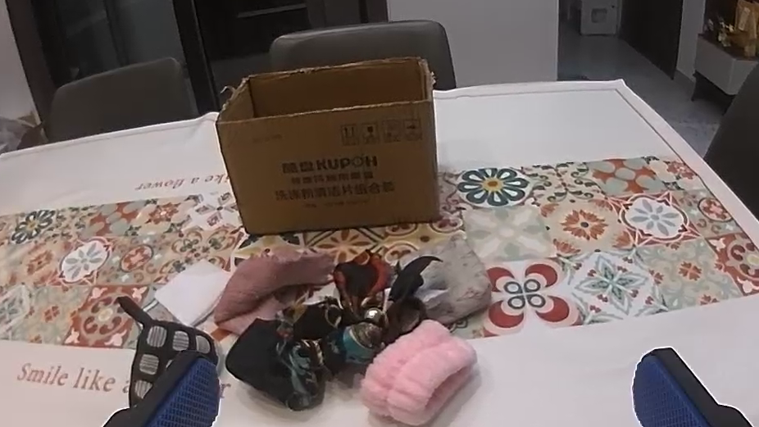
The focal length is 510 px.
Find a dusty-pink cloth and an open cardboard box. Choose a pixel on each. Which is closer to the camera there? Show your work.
Dusty-pink cloth: at (272, 285), depth ≈ 46.0 cm
Open cardboard box: at (334, 154), depth ≈ 51.9 cm
Depths: 46.0 < 51.9
Closer: dusty-pink cloth
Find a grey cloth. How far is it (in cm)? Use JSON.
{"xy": [461, 281], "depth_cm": 46.2}
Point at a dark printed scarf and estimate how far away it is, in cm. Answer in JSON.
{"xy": [374, 289], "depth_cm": 45.7}
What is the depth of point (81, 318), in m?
0.47
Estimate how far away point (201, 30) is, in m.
1.71
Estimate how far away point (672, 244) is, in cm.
51.6
